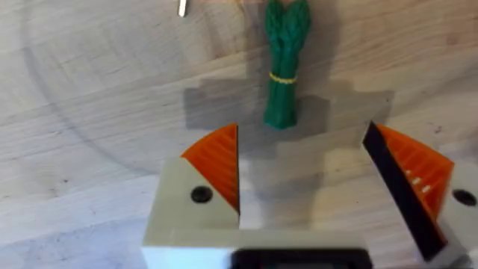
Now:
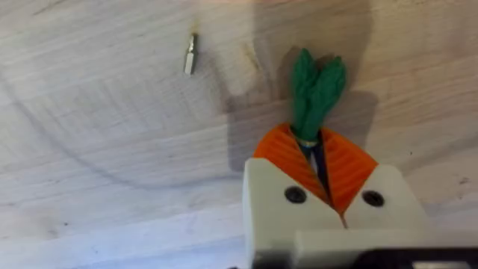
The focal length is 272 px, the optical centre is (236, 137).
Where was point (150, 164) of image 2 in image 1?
[147, 113]
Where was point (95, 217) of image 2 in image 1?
[94, 171]
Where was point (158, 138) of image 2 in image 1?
[154, 86]
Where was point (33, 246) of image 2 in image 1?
[33, 204]
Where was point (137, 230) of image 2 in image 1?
[134, 185]
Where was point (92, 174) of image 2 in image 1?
[92, 125]
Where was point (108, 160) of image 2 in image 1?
[107, 109]
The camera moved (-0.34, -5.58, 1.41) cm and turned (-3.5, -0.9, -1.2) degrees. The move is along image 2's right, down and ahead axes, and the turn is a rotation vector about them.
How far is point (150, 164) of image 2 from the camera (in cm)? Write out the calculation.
In image 1: (147, 113)
Lens distortion: small
With the camera's turn undone = (147, 113) rotated by (3.5, 0.9, 1.2) degrees = (152, 94)
Disparity in y = 94 − 164 = -70 px
Pixels from centre = 94 − 137 = -43 px
Depth = (focal length × move down − pixels from centre × move ahead) ÷ disparity = (272 × (-5.58) − (-43) × 1.41) ÷ (-70) = (-1517.76 − (-60.63)) ÷ (-70) = -1457.13 ÷ (-70) = 20.8 cm
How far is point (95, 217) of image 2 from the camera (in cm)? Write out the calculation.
In image 1: (94, 171)
Lens distortion: small
With the camera's turn undone = (94, 171) rotated by (3.5, 0.9, 1.2) degrees = (100, 151)
Disparity in y = 151 − 217 = -66 px
Pixels from centre = 151 − 137 = 14 px
Depth = (focal length × move down − pixels from centre × move ahead) ÷ disparity = (272 × (-5.58) − 14 × 1.41) ÷ (-66) = (-1517.76 − 19.74) ÷ (-66) = -1537.5 ÷ (-66) = 23.3 cm
